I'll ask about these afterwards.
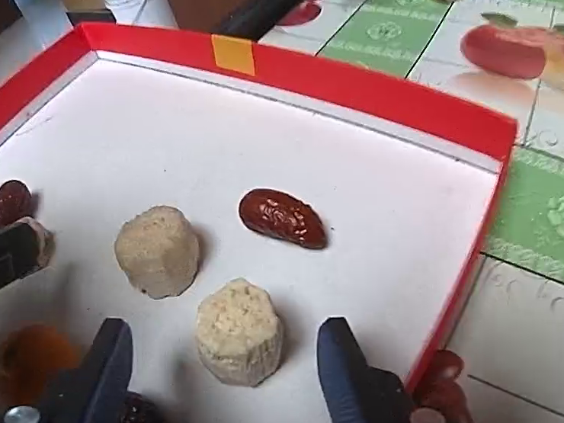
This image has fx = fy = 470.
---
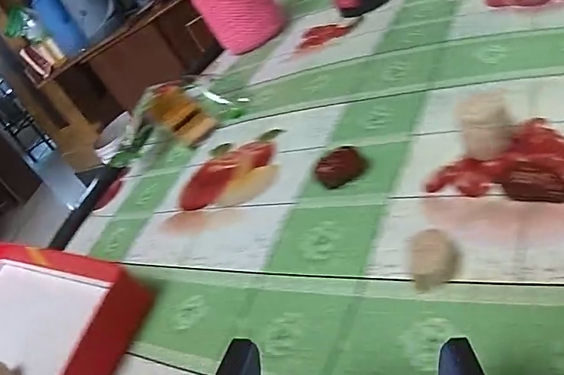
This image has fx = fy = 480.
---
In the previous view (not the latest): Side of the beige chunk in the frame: left.
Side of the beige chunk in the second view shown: right.
